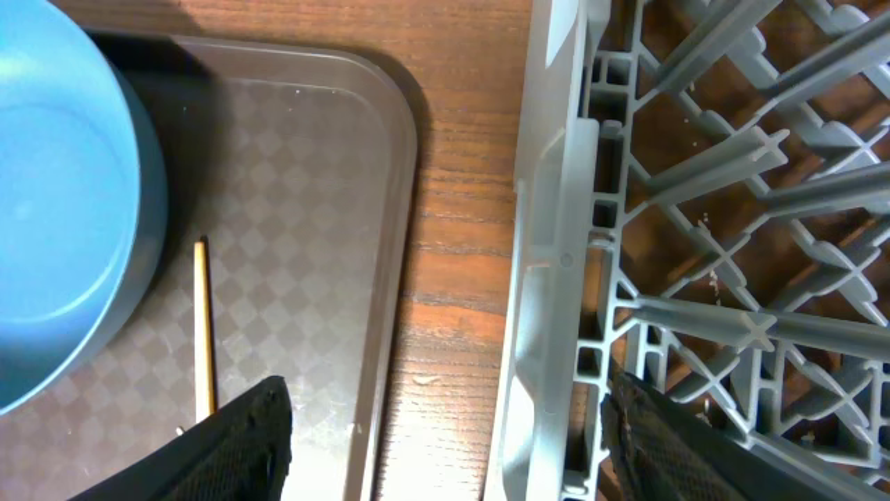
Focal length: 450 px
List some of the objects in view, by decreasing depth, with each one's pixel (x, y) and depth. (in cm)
- blue bowl: [84, 189]; 23.7 cm
- gray tray: [295, 166]; 23.1 cm
- wooden stick: [205, 379]; 22.7 cm
- gray plastic dish rack: [800, 380]; 19.8 cm

